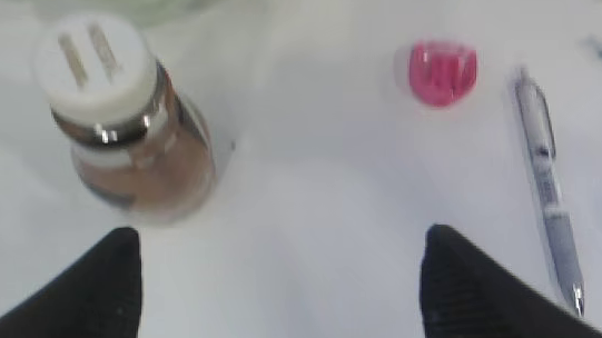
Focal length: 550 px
Is a finger opening of 0.6 inches too small for the white cap near <95, 61>? Yes or no? Answer: yes
With respect to the picture, does the bottle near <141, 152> head down or up to reach the white cap near <95, 61>? Answer: up
With the gripper camera fixed, should the white cap near <95, 61> be shifted right or left to centre it horizontally? Answer: right
